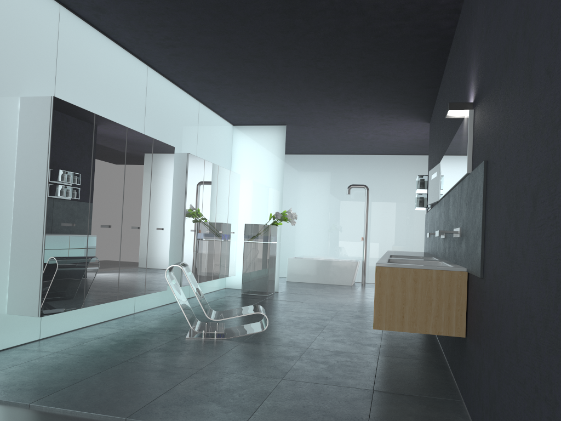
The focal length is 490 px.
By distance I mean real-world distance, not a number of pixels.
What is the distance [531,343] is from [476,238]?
4.94ft

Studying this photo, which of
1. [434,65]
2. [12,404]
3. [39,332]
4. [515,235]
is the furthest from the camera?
[434,65]

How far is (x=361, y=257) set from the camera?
46.8ft

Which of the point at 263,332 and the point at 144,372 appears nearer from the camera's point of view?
the point at 144,372

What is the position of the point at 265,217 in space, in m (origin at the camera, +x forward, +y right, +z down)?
(11.03, -0.33, -0.07)

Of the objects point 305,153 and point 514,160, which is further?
point 305,153

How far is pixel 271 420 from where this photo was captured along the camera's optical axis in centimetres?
337

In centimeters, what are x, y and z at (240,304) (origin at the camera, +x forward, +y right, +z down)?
(879, -73, 151)

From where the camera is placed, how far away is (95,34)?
613 cm

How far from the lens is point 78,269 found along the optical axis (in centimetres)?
536

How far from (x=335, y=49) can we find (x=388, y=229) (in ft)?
27.6

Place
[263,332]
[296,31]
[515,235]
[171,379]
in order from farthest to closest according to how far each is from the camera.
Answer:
[263,332] > [296,31] > [171,379] > [515,235]

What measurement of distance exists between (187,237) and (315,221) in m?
7.03

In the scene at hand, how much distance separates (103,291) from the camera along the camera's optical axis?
5.84 metres

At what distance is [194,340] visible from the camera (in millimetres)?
5697

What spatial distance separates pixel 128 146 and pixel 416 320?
4.21 meters

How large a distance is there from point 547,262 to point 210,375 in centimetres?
319

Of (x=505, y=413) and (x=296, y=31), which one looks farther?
(x=296, y=31)

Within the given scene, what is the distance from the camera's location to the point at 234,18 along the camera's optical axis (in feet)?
18.7

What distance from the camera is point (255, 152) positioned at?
11148mm

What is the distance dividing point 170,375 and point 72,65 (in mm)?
3809

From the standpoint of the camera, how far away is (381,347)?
19.0ft

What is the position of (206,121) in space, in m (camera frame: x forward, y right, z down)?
(9.73, -1.49, -1.99)
